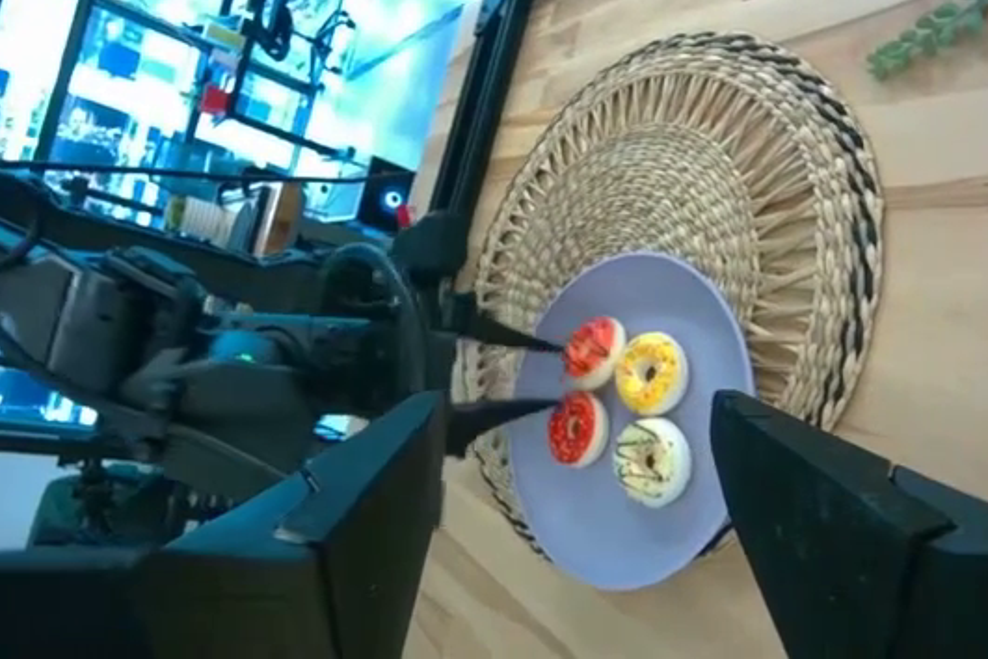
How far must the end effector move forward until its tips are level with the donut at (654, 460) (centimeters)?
19.0 cm

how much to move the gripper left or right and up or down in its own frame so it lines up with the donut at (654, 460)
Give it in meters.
Right 0.056 m; down 0.134 m

